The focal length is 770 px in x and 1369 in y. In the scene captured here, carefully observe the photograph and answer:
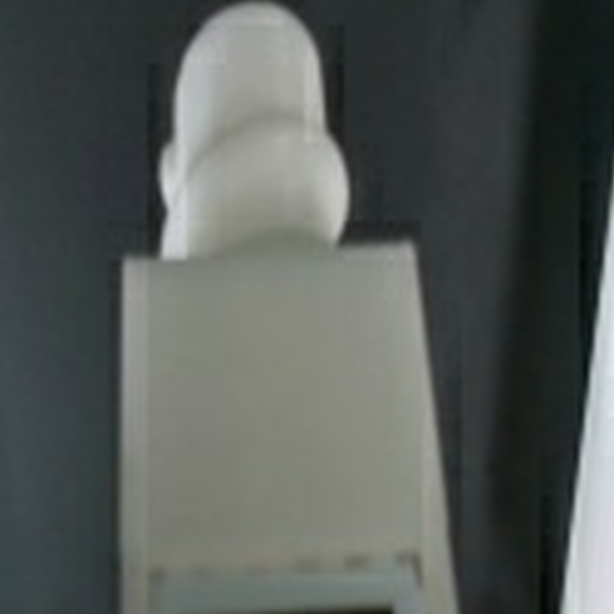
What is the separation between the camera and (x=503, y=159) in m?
0.186

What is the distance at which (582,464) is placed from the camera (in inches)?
8.03

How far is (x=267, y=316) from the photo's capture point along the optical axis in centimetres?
7.9

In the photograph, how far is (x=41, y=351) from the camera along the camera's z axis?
183mm

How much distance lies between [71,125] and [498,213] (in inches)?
3.93

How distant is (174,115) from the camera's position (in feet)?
0.572

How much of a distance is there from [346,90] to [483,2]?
0.104ft

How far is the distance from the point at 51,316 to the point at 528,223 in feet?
0.374

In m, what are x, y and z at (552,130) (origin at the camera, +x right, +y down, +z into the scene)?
(0.056, -0.023, 0.186)

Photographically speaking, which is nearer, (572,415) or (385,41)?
(385,41)

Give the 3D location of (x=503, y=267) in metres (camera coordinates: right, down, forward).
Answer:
(0.047, -0.005, 0.192)

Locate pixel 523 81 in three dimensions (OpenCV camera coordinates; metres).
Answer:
(0.048, -0.029, 0.183)

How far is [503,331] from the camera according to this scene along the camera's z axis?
19.6 cm

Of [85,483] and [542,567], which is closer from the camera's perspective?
[85,483]

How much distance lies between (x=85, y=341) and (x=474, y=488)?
0.331ft

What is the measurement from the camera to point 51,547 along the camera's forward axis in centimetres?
19.4

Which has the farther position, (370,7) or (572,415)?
(572,415)

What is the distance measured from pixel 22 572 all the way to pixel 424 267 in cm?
11.1

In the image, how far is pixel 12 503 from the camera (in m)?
0.191

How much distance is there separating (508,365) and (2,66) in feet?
0.415

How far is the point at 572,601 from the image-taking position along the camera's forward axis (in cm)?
20.8
